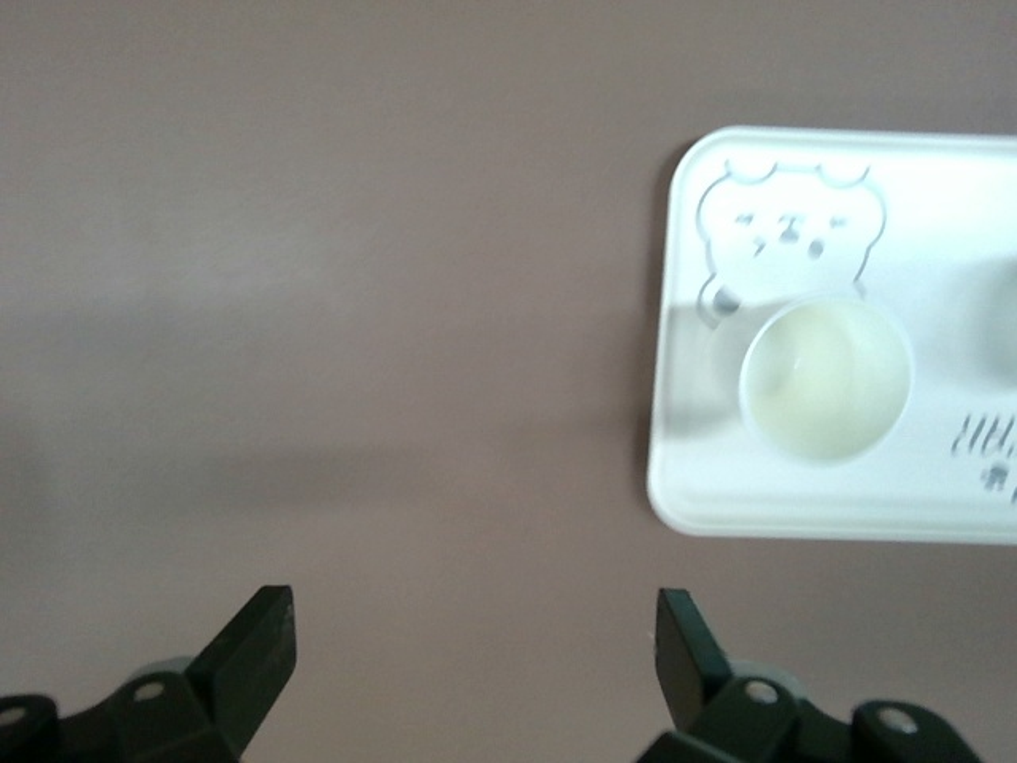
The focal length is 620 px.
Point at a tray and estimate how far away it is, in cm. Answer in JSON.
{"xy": [715, 495], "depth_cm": 36.0}
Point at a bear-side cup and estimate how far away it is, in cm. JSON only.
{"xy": [827, 382], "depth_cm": 34.9}
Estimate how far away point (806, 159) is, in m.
0.326
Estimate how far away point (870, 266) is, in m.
0.338
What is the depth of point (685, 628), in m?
0.129
